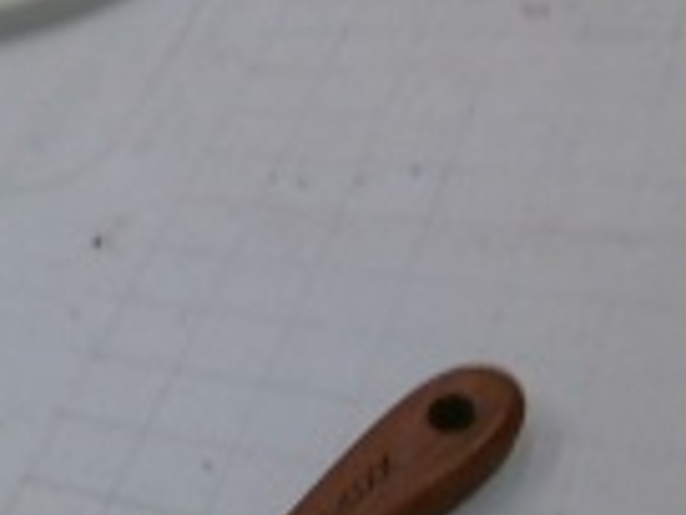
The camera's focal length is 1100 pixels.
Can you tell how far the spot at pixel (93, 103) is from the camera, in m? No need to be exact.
Looks like 0.36 meters.

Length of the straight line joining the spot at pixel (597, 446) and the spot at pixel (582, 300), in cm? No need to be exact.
Roughly 4 centimeters in a straight line.

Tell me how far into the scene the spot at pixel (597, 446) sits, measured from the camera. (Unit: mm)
About 237 millimeters from the camera.

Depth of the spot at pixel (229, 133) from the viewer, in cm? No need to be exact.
Somewhere near 33 centimeters.

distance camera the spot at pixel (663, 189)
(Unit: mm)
Estimated at 288 millimeters.

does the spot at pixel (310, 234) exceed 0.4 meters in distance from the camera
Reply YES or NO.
NO

